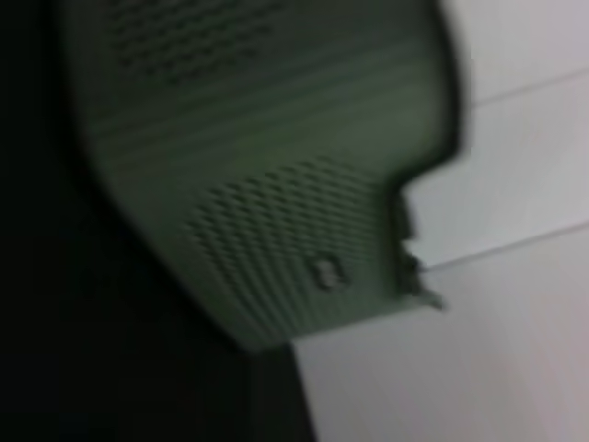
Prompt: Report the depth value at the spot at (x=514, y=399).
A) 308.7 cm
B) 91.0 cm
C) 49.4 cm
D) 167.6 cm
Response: B)

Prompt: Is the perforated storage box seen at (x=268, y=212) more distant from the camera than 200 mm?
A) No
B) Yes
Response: B)

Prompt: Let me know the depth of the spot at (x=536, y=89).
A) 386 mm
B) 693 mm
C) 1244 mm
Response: B)

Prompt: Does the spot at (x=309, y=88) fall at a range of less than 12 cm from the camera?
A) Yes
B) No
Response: B)

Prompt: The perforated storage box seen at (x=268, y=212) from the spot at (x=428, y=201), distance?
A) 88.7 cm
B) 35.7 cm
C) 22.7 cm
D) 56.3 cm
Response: D)

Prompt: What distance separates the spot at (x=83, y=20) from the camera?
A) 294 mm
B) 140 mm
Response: A)

